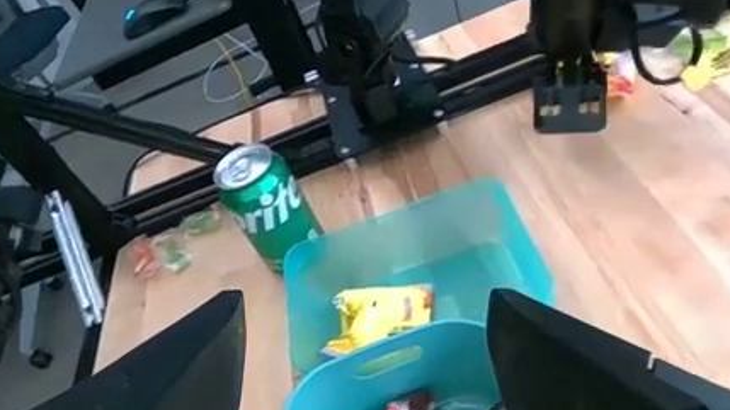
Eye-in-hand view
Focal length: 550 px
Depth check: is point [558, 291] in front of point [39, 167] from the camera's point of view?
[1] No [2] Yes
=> 2
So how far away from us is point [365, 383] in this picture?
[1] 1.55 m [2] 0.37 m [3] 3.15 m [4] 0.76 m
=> 2
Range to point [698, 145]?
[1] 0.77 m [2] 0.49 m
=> 2
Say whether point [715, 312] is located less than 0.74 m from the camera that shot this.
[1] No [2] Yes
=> 2
